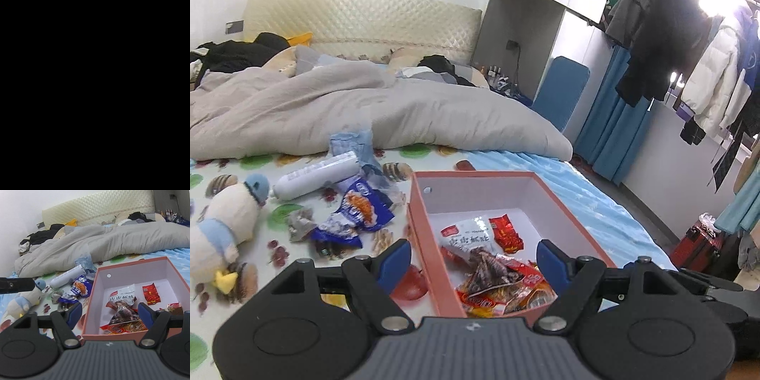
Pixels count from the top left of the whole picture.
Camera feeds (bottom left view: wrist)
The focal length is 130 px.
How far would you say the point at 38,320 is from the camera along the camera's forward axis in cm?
8.5

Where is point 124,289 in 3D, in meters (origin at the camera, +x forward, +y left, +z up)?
(0.488, -0.111, -0.017)

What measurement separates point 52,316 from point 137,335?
0.23 m

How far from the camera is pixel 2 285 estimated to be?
0.408 feet

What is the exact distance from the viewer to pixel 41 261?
2.899 ft

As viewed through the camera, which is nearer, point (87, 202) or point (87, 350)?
point (87, 350)

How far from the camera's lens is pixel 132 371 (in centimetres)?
4.0

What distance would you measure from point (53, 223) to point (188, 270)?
6.573 feet

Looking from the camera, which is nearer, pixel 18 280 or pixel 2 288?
pixel 2 288

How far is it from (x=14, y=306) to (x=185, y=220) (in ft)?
7.02

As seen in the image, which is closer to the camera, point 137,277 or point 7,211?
point 137,277

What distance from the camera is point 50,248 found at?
92.2 centimetres

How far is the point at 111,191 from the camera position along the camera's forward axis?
154.4cm

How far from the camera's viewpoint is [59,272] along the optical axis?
2.967 ft

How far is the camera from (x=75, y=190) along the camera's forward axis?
5.354ft

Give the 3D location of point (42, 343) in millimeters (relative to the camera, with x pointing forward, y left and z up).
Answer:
(56, 27, -29)

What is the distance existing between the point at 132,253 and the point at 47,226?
169.7 cm
